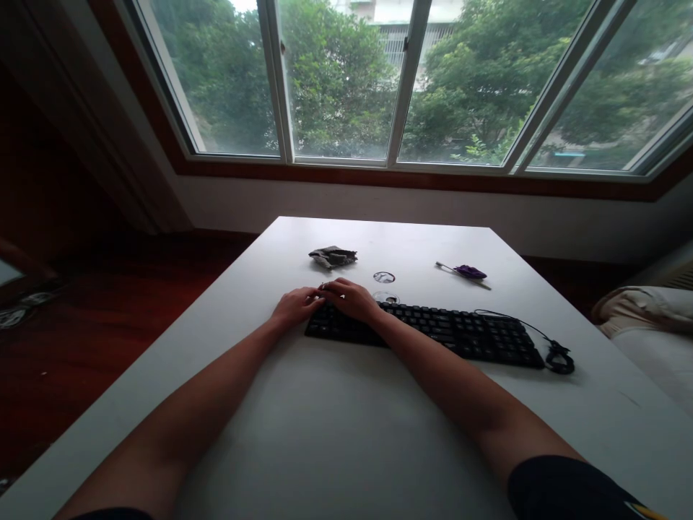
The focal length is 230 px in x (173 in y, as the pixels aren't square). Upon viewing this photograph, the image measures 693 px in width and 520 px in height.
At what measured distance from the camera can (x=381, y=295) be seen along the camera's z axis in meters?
0.57

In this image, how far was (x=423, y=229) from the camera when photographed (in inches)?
39.01

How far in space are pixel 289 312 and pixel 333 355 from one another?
0.13 m

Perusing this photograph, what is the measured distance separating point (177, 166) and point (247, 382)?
211.1 cm

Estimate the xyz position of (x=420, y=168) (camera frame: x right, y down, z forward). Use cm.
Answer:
(49.2, -80.8, 151.5)

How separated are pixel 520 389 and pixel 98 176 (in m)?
2.64

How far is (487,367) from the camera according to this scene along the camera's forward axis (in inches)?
16.09

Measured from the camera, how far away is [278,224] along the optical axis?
37.77 inches

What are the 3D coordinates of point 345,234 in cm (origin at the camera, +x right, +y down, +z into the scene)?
(-0.7, -13.7, 90.1)

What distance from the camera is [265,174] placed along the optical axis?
1872 millimetres

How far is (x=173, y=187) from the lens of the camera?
1.86 metres

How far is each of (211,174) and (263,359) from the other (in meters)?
2.06

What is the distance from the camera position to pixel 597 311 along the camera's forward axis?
54.30 inches

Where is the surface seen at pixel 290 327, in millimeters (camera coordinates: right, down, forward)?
(-109, 174, 435)

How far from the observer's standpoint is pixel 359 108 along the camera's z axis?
19.291 feet

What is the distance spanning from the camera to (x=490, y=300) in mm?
573

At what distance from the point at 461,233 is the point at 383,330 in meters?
0.74
